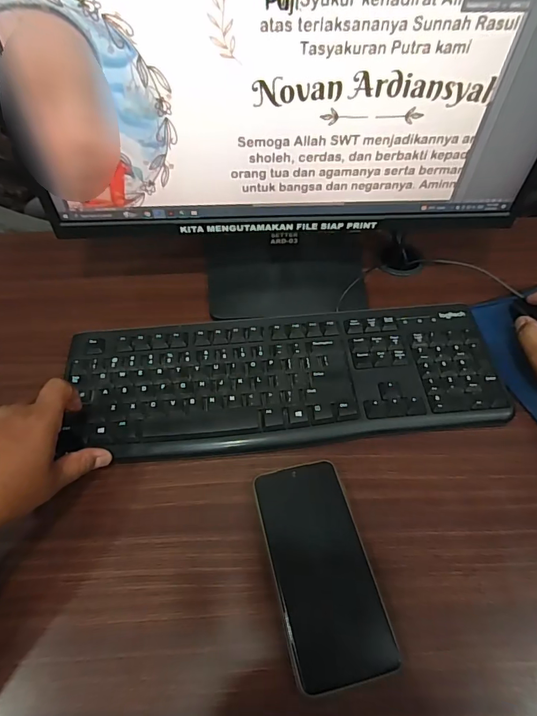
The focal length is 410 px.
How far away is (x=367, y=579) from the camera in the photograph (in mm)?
310

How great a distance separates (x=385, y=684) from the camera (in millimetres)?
276

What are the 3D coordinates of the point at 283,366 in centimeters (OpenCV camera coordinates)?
(1.5, 1.1, 42.2)

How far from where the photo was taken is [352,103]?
375mm

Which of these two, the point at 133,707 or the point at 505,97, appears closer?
the point at 133,707

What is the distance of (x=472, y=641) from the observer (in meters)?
0.294

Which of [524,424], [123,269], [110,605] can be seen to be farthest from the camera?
[123,269]

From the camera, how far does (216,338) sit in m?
0.443

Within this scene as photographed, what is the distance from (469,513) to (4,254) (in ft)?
2.132

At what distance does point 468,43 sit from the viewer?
0.346m

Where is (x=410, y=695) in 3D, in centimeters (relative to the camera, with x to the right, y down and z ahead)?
(10.0, 23.8, 27.3)

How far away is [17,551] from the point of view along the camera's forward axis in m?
0.330

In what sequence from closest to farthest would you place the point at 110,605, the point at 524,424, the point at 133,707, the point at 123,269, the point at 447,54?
the point at 133,707 < the point at 110,605 < the point at 447,54 < the point at 524,424 < the point at 123,269

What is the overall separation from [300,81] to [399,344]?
0.836ft

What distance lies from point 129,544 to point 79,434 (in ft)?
0.370

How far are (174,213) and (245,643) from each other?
1.325 feet

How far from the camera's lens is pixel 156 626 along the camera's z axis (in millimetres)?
298

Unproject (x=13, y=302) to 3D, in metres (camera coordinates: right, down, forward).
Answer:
(-0.321, -0.068, 0.520)

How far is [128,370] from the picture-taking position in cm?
41.7

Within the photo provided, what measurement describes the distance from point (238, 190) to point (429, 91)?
0.186m

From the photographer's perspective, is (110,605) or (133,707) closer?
(133,707)

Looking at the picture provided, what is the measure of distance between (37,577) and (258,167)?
0.413m
